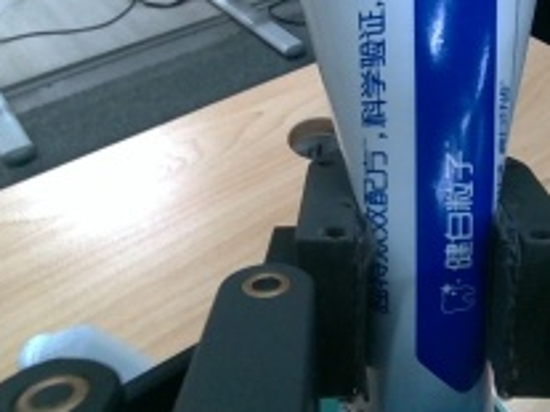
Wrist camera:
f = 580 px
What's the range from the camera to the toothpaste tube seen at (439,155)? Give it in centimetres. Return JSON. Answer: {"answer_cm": 8.1}
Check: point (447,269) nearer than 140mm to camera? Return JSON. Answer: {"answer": true}
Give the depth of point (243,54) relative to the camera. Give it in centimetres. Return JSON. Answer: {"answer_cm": 159.5}
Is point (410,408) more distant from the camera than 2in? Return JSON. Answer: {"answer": true}
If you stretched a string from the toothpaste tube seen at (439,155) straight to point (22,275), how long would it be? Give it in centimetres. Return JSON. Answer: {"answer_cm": 32.0}
